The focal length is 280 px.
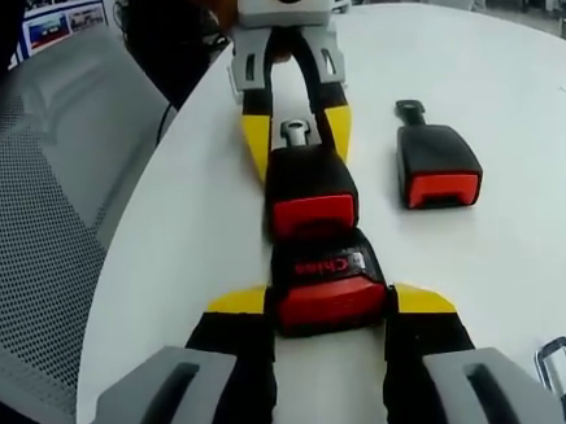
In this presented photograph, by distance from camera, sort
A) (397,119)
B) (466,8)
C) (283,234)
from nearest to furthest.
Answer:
(283,234) < (397,119) < (466,8)

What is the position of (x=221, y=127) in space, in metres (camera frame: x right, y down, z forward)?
(-0.077, -0.101, 0.320)

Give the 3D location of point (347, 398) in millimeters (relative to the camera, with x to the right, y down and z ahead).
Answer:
(24, 84, 99)

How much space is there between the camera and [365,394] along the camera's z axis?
0.098 metres

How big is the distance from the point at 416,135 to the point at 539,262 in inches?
4.96

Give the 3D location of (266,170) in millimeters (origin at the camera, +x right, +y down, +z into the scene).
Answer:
(-11, -28, 188)

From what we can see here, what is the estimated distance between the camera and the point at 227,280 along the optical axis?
0.161 meters

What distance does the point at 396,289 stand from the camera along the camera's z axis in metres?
0.106

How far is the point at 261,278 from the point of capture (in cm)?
15.7

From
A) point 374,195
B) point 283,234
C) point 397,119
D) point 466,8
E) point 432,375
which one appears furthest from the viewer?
point 466,8

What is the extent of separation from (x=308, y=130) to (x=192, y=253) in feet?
0.500

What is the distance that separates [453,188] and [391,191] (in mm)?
47

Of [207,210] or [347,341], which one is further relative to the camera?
[207,210]

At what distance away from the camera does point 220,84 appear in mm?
471

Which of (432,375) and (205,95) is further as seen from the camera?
(205,95)

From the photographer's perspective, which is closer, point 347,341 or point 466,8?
point 347,341

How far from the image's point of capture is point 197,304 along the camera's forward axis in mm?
152

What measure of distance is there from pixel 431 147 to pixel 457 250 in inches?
2.87

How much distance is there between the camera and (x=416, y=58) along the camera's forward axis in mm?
382

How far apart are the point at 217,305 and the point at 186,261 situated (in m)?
0.092

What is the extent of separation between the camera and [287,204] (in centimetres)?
14.4

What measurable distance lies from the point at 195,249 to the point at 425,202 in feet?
0.512

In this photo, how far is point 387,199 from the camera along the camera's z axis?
0.585ft
